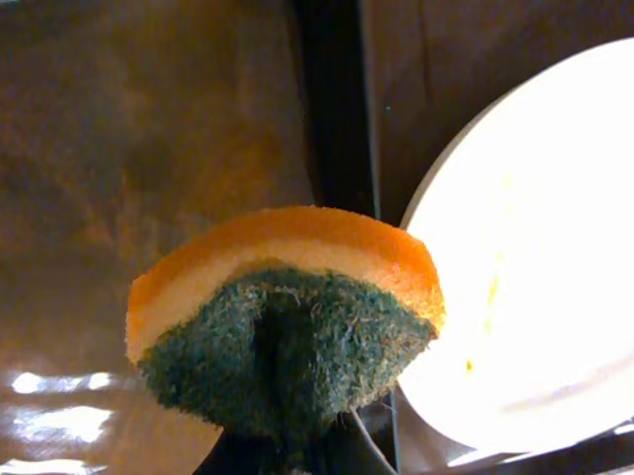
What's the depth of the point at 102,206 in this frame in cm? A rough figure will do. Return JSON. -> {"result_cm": 15}
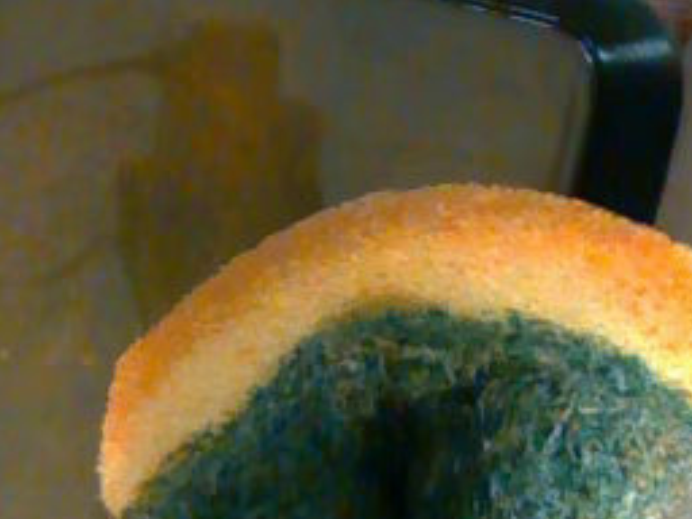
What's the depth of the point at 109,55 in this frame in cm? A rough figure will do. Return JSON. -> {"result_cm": 23}
